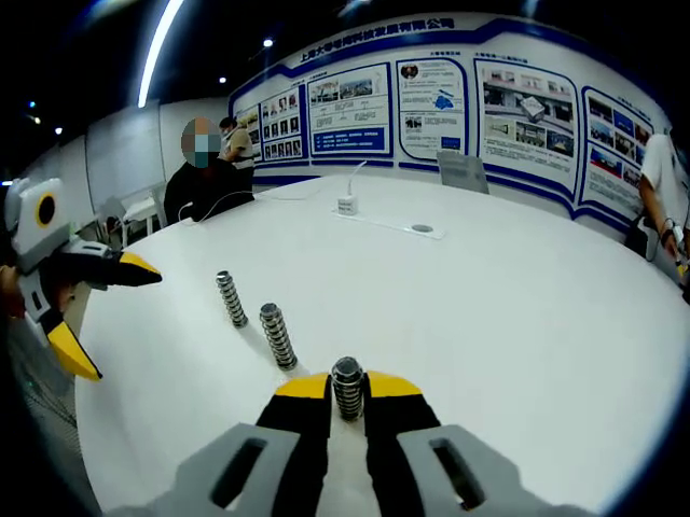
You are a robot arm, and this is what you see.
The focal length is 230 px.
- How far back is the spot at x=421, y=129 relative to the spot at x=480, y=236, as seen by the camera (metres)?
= 1.396
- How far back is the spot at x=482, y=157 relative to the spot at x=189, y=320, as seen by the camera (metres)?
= 1.354
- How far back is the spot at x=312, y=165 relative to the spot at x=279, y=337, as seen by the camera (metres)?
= 2.696
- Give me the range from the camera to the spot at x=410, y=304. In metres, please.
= 0.225
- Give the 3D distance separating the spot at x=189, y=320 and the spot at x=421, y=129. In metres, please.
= 2.242
